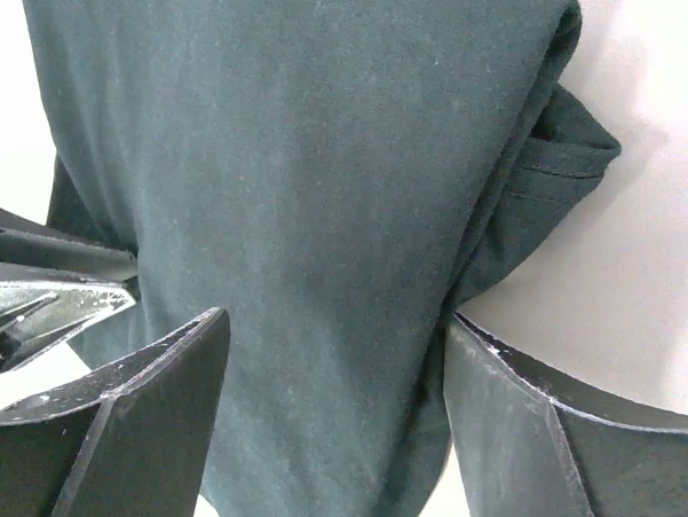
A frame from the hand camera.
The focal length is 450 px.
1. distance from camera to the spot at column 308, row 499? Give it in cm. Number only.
16.8
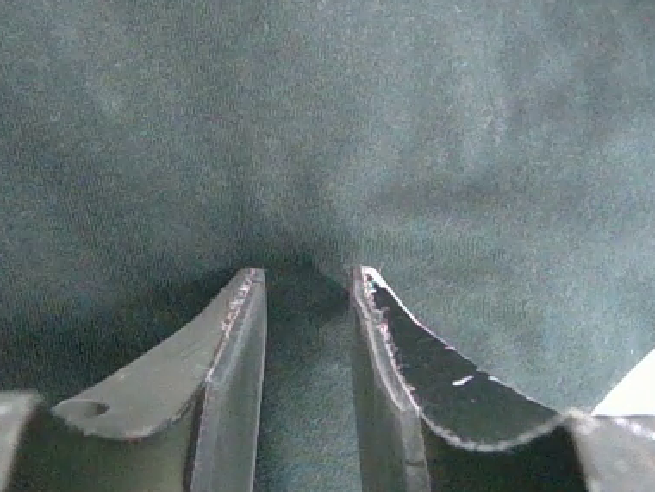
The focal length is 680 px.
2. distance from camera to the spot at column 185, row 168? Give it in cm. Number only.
13.2
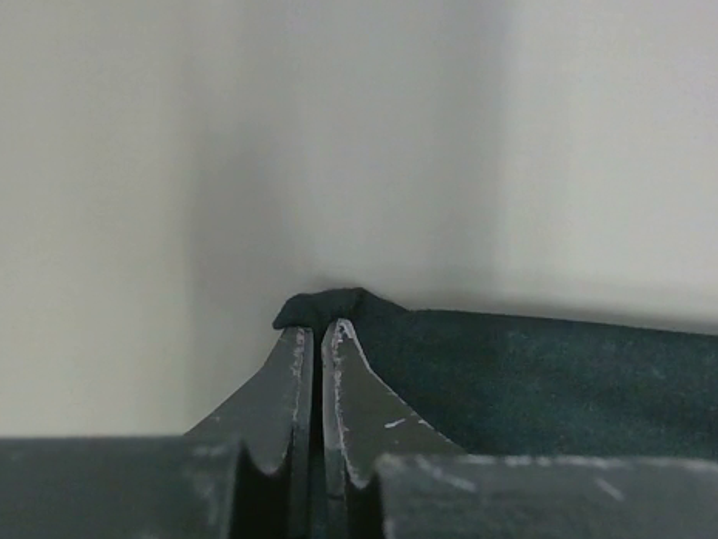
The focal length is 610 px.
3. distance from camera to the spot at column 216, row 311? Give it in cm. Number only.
15.3
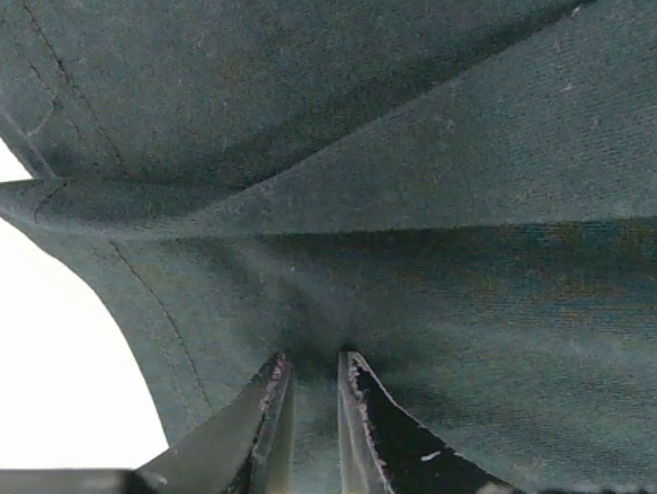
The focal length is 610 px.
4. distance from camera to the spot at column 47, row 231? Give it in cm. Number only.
14.9
